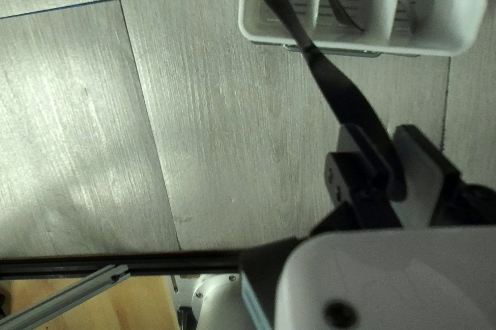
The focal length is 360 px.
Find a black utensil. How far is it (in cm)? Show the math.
Location: (336, 91)
Edges: (327, 101), (354, 84)
Apparent size = √((354 - 327)² + (101 - 84)²) = 32 px
Physical size ≈ 1.6 cm
Depth = focal length · physical size / apparent size = 360 · 1.6 / 32 = 18.0 cm
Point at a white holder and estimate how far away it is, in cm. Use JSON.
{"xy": [451, 3], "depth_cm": 23.7}
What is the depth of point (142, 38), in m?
0.359
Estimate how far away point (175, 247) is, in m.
0.461
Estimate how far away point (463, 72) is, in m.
0.334
